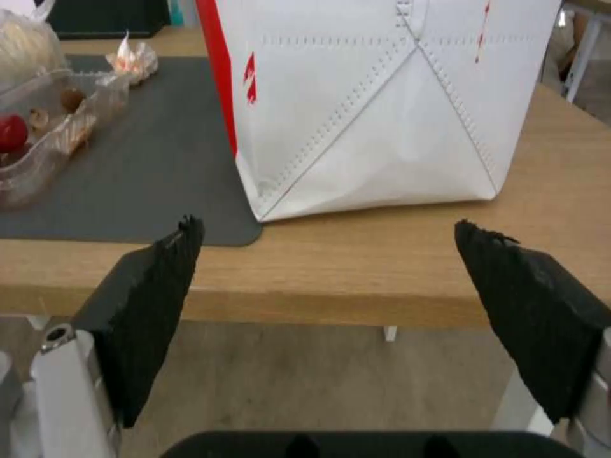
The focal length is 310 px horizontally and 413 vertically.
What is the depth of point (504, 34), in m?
0.20
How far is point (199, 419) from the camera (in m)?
0.88
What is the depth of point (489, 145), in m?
0.23
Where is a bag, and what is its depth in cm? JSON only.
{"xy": [381, 107], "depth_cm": 20.4}
